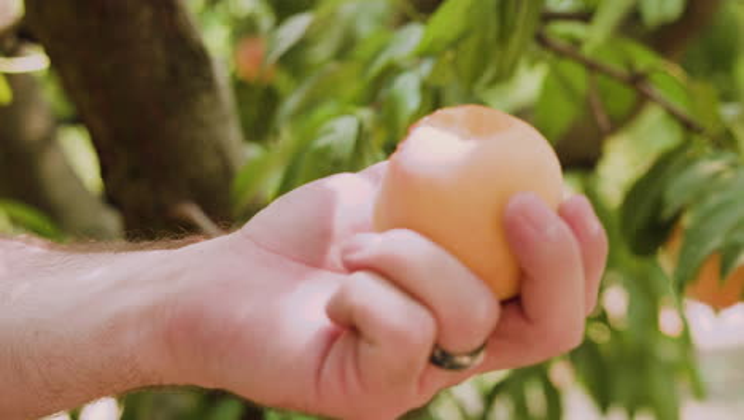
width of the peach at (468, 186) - 70 millimeters
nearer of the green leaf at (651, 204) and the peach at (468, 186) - the peach
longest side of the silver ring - 19 millimeters
